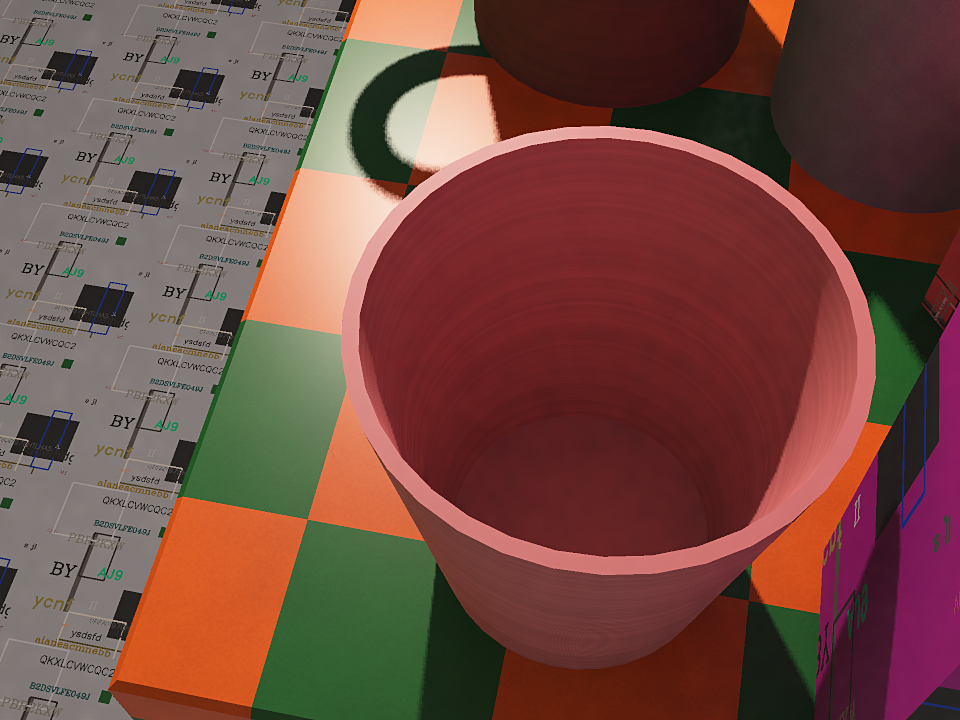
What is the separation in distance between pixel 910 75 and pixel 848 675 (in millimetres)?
145

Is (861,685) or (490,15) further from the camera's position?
(490,15)

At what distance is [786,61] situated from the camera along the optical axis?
1.119ft

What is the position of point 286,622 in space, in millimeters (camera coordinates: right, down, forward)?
(-43, 58, 282)

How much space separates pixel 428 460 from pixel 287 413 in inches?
2.22

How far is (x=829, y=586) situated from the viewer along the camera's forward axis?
0.275 meters

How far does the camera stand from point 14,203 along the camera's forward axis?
1.454m

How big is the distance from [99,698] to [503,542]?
3.453ft

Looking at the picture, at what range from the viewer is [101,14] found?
1.615 meters

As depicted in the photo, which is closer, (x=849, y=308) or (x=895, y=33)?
(x=849, y=308)

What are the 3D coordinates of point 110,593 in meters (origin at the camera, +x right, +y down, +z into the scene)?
(-0.351, 0.222, 1.203)

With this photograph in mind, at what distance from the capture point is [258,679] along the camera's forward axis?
275 mm

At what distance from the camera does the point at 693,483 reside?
0.966 feet

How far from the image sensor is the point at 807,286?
0.233 metres

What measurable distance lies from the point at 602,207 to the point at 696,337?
0.122 feet

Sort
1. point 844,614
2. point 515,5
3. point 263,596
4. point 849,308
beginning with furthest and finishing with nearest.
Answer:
1. point 515,5
2. point 263,596
3. point 844,614
4. point 849,308

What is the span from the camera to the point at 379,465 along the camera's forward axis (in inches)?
11.91
